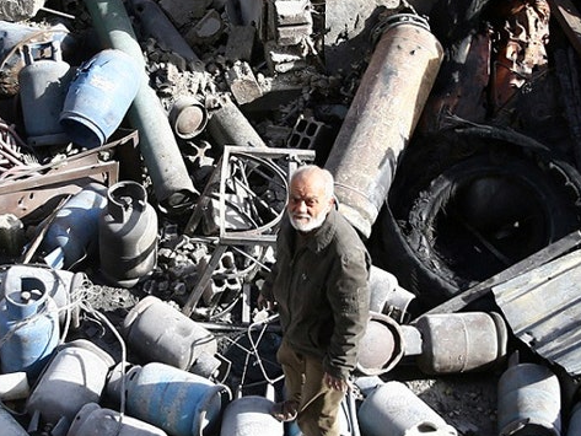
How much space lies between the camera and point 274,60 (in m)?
7.79

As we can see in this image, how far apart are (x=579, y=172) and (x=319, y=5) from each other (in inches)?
95.7

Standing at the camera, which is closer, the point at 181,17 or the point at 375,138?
the point at 375,138

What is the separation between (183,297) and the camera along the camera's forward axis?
6.44 metres

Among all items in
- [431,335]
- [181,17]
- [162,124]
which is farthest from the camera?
[181,17]

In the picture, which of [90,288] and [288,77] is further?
[288,77]

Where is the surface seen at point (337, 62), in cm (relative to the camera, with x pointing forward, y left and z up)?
(790, -36, 117)

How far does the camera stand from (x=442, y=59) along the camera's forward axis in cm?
749

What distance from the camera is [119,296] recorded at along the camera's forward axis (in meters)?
6.48

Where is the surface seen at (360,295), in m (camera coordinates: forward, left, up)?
(4.40, -0.30, -0.33)

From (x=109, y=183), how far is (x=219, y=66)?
58.4 inches

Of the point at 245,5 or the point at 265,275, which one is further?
the point at 245,5

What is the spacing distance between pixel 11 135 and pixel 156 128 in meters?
0.97

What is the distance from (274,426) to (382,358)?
814 millimetres

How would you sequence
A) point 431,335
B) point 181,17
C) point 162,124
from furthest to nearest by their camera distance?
point 181,17, point 162,124, point 431,335

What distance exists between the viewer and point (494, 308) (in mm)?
6186

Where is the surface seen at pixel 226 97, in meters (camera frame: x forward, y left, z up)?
(7.70, 0.46, 0.88)

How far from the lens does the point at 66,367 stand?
5533 millimetres

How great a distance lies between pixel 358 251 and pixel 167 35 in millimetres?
4238

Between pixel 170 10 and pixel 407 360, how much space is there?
396 cm

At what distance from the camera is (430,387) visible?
6009mm

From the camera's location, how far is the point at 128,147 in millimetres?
7229

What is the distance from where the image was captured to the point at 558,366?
575 cm
